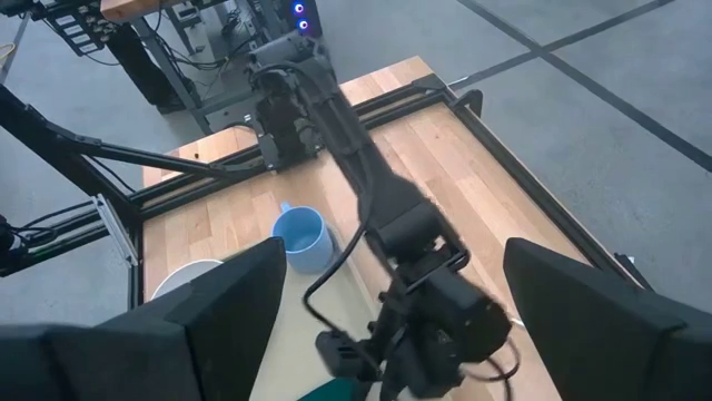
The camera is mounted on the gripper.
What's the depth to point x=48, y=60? 3.0 metres
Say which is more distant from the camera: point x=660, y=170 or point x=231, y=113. Point x=231, y=113
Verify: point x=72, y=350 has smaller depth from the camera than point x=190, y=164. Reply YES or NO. YES
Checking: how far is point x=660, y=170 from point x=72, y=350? 2.1 metres
